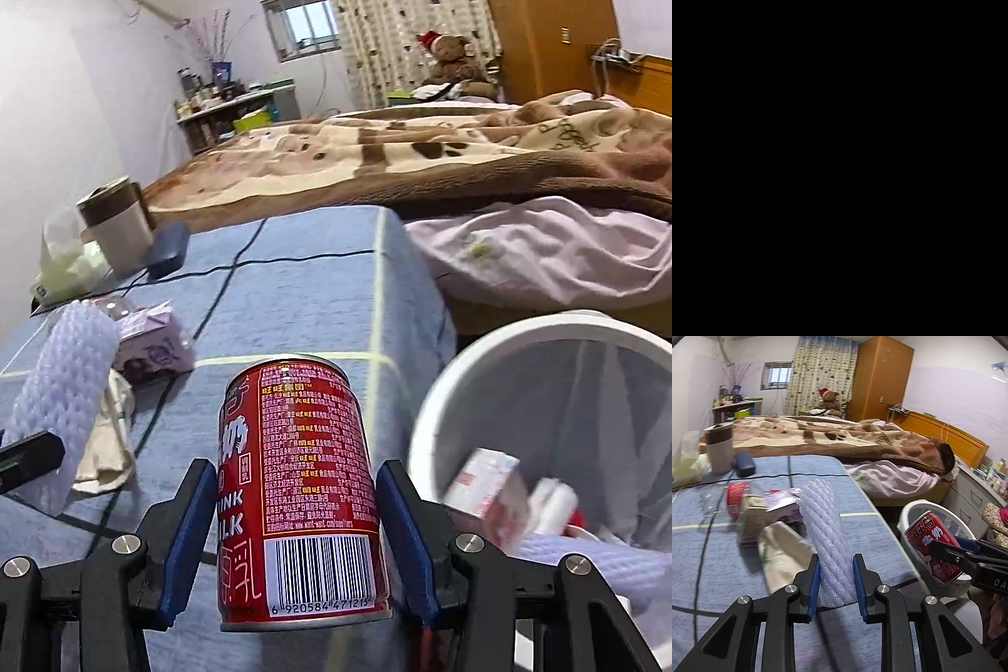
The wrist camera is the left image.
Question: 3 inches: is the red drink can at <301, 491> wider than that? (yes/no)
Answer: No.

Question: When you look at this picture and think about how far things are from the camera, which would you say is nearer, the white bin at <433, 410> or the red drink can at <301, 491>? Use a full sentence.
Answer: Between the white bin at <433, 410> and the red drink can at <301, 491>, the lens is nearest to the red drink can.

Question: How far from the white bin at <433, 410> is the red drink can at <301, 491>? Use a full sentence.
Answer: The red drink can at <301, 491> and the white bin at <433, 410> are 5.4 inches apart.

